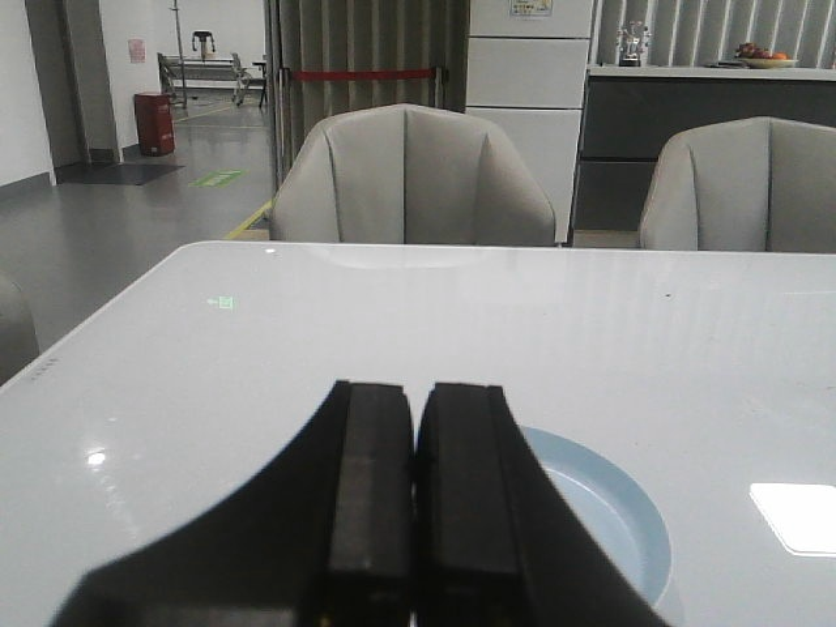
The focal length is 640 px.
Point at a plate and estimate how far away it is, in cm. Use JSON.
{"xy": [614, 511], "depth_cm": 39.2}
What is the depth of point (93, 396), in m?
0.514
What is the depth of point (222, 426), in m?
0.472
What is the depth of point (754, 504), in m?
0.397
